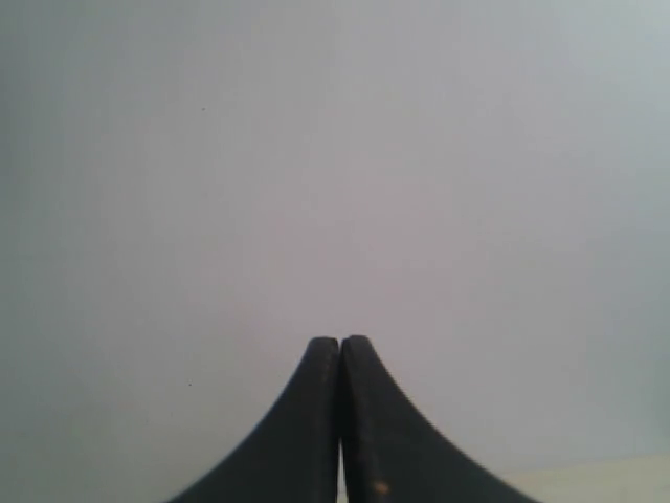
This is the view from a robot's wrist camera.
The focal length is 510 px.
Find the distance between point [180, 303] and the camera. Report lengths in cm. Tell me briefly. The camera is 68.9 centimeters from point [180, 303].
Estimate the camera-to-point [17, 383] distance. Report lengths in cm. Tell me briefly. The depth is 70.1 centimeters.
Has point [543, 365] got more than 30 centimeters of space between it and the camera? yes
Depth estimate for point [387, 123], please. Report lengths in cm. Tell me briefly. It's roughly 67.1 centimeters from the lens.
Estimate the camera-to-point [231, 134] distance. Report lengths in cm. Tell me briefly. Maybe 68.3 centimeters.
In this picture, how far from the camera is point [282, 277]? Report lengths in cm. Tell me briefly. That's 68.4 centimeters.
